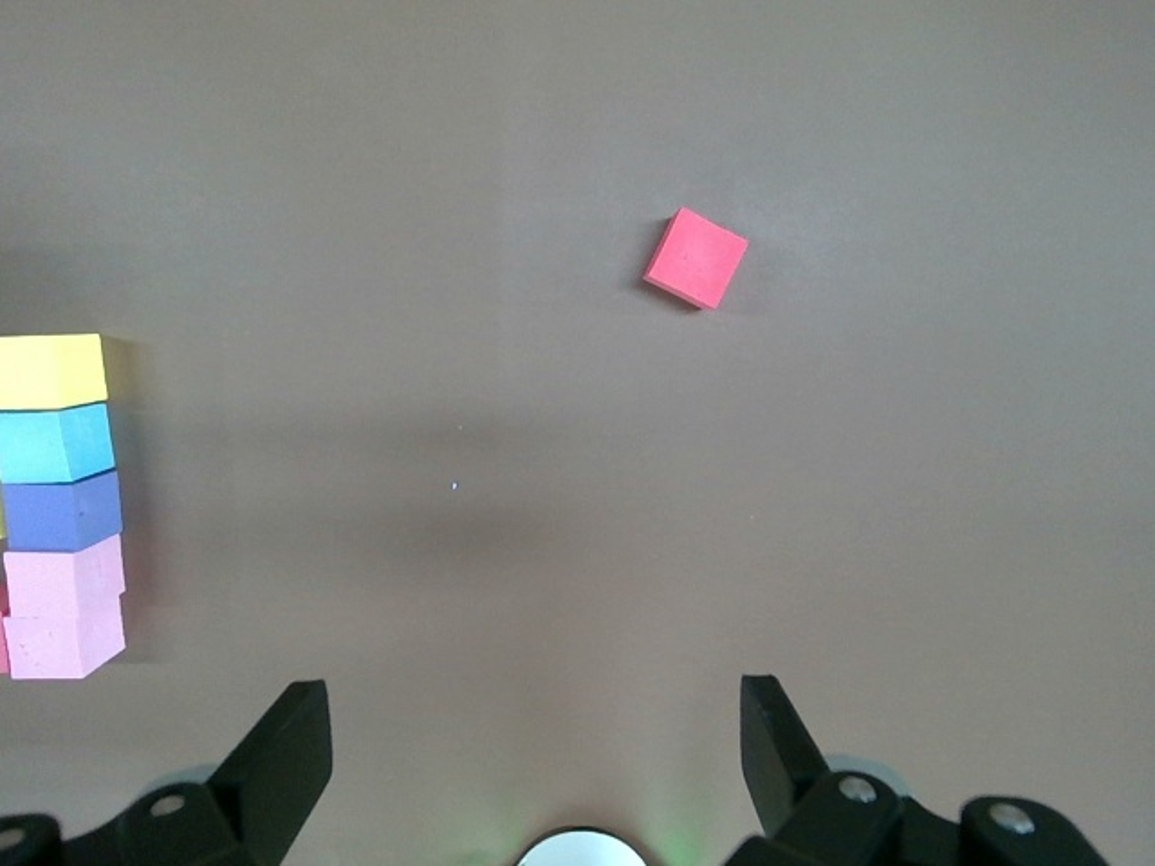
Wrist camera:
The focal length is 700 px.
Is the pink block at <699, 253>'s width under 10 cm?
yes

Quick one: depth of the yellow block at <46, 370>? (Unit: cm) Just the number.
57.3

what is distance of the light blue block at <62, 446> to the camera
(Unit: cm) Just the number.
58.2

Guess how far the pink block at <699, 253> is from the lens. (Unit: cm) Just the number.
55.2

